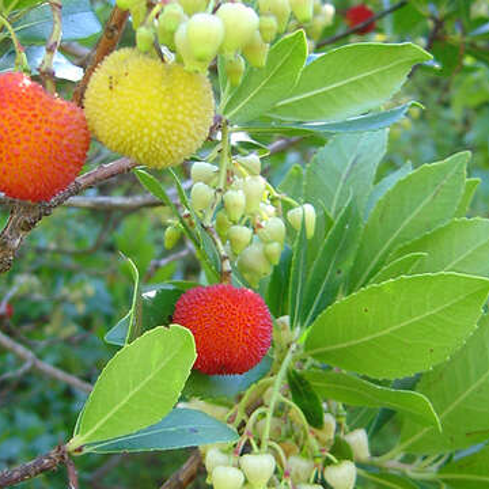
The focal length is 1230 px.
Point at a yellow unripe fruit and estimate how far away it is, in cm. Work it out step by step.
Pixel: (148, 109)
Edges: (88, 84), (208, 132)
Size in pixels = sqrt((208 - 88)**2 + (132 - 84)**2) = 129 px
True size ~ 2.1 cm
Depth = focal length * true size / size in pixels = 1230 * 2.1 / 129 = 20.0 cm
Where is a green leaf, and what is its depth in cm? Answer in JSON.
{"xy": [398, 325], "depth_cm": 22.9}
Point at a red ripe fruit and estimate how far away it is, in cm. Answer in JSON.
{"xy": [22, 137], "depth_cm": 19.7}
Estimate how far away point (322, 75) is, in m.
0.232
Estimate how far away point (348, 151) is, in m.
0.295
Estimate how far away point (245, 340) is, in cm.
22.9
